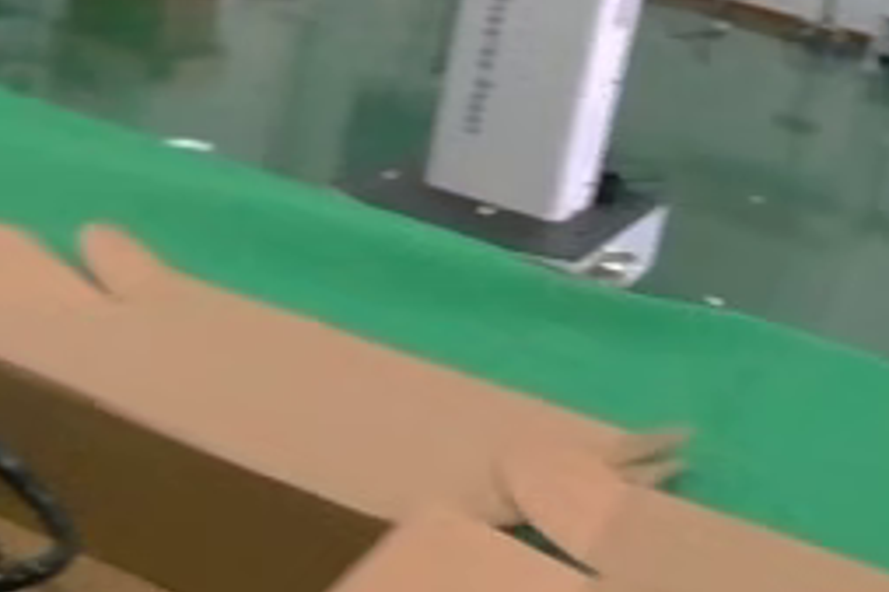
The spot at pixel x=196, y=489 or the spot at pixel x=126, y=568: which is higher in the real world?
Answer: spot at pixel x=196, y=489
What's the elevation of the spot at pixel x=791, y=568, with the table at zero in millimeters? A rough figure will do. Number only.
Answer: 58
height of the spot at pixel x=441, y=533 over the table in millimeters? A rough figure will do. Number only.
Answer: 67
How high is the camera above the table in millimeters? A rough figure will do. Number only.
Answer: 245
